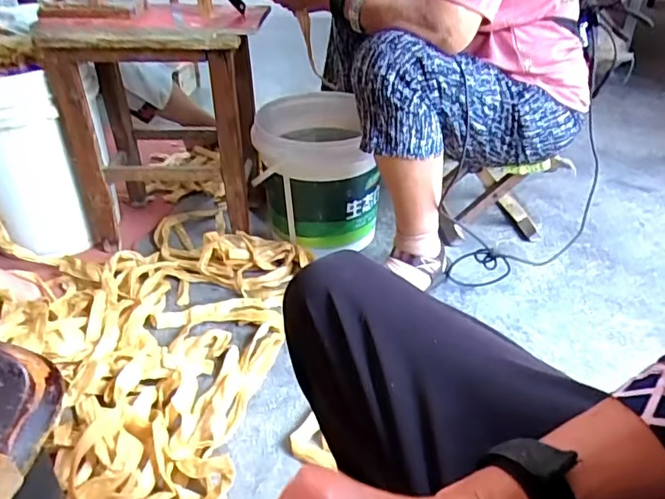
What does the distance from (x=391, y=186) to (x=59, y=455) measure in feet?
1.95

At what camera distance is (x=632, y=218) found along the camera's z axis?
1.29 metres

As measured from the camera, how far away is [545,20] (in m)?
0.92

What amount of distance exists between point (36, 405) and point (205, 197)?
3.421 ft

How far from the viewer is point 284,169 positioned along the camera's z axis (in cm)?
100.0

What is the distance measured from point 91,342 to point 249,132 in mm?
466

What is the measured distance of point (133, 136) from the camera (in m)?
1.19

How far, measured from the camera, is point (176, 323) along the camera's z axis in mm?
982

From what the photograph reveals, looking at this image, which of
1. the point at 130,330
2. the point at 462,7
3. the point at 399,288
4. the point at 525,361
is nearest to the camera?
the point at 525,361

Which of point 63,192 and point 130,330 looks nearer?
point 130,330

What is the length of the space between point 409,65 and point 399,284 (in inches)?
18.08

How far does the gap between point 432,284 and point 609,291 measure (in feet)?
1.12

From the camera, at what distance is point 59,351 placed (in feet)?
2.77

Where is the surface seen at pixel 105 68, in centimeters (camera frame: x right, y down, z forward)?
(-42.4, -33.9, 105.1)

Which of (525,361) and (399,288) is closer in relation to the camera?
(525,361)

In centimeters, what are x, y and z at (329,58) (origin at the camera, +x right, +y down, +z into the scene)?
(-0.7, -47.5, 139.8)

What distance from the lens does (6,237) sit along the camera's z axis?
104.3 cm

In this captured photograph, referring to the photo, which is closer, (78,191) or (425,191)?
(425,191)

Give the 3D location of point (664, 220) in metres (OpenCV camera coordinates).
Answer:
(0.757, -0.067, 1.282)

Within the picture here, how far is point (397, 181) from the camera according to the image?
2.897 ft

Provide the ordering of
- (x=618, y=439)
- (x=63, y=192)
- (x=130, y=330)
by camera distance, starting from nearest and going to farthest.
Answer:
1. (x=618, y=439)
2. (x=130, y=330)
3. (x=63, y=192)

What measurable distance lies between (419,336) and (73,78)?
32.41 inches

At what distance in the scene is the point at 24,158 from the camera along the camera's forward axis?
0.99 meters
